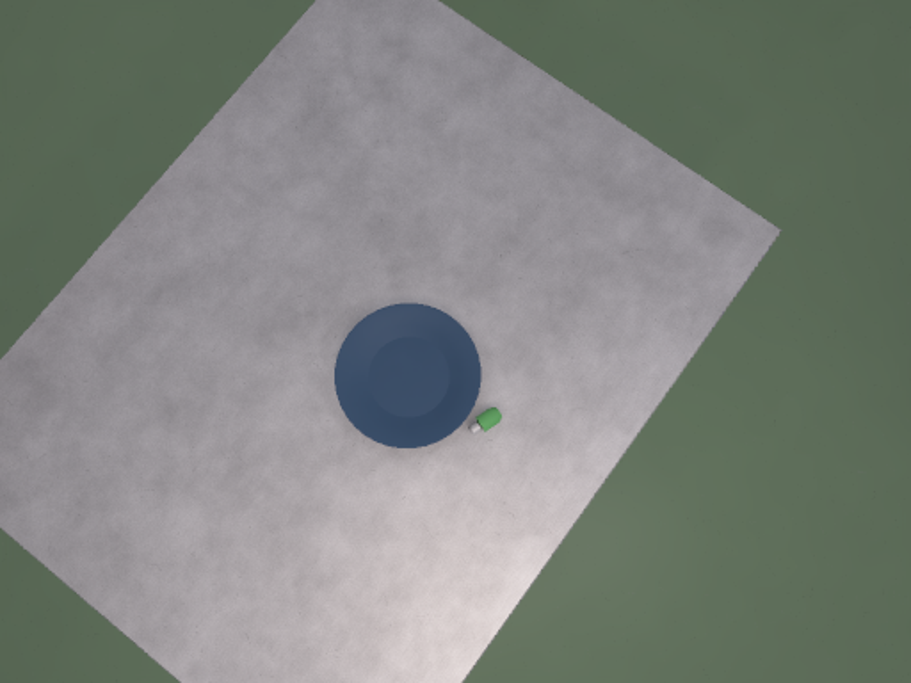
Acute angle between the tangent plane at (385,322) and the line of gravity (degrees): 61
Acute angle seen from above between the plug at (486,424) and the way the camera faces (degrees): 59
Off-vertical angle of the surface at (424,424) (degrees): 64
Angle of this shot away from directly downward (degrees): 11
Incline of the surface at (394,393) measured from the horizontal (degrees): 0
